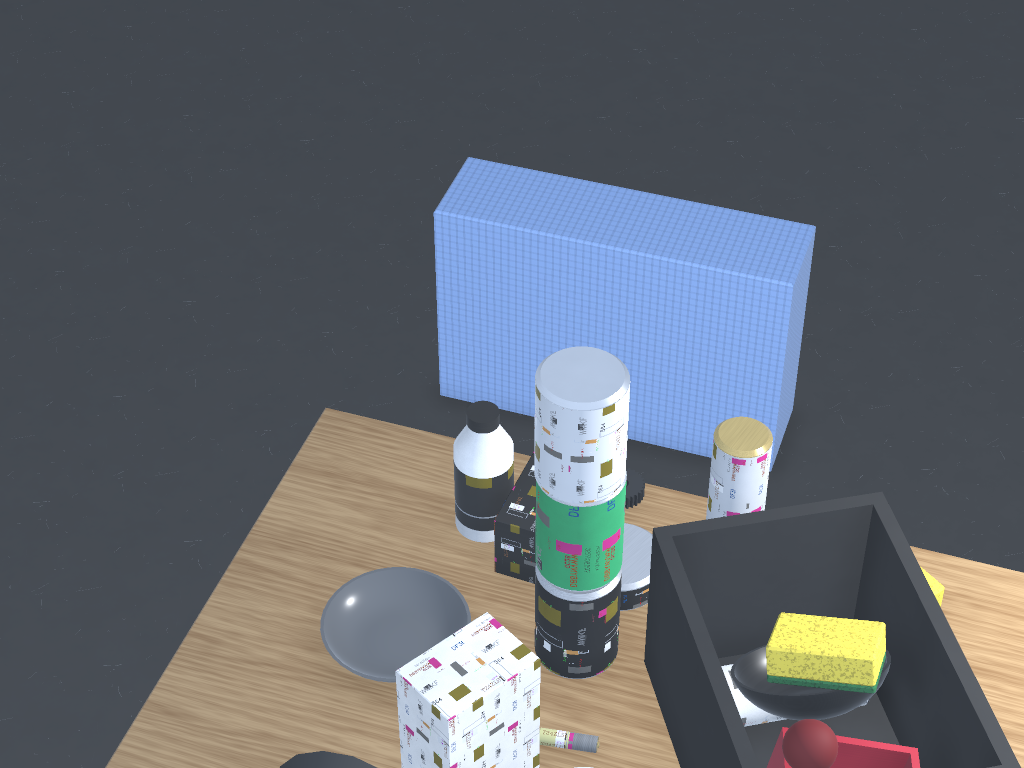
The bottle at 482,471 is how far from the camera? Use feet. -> 5.8
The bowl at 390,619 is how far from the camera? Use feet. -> 5.8
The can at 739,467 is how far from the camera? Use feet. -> 5.7
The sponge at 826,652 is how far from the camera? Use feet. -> 5.0
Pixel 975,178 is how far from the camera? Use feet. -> 12.7
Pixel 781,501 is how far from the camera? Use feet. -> 10.5
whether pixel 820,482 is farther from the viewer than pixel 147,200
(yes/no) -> No.
